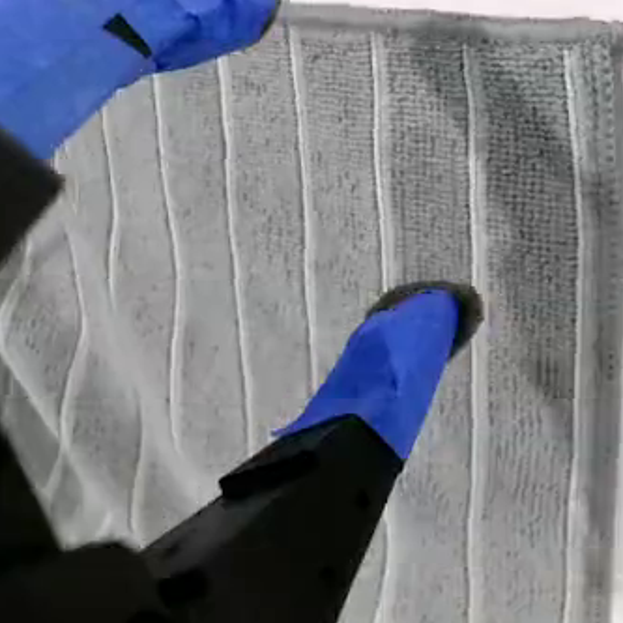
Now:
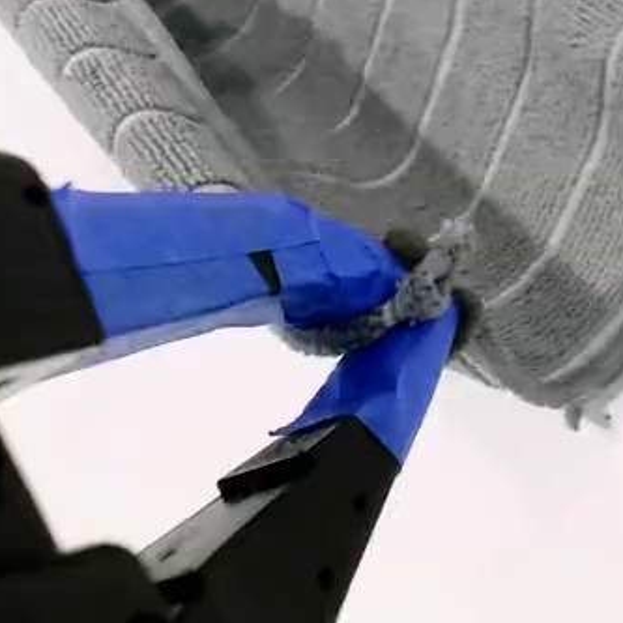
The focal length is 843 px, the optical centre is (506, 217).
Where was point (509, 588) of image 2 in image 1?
out of view
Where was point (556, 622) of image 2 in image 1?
out of view
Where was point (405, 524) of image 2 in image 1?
out of view
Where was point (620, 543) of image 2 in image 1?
out of view
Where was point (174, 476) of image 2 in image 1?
out of view
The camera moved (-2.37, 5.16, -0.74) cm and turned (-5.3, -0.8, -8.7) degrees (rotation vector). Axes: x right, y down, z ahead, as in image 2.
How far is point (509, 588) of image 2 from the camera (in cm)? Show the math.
Same point in image 1: out of view, so can't triangulate
Estimated depth ≈ 26.1 cm
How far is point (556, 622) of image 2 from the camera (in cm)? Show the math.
Same point in image 1: out of view, so can't triangulate
Estimated depth ≈ 25.2 cm
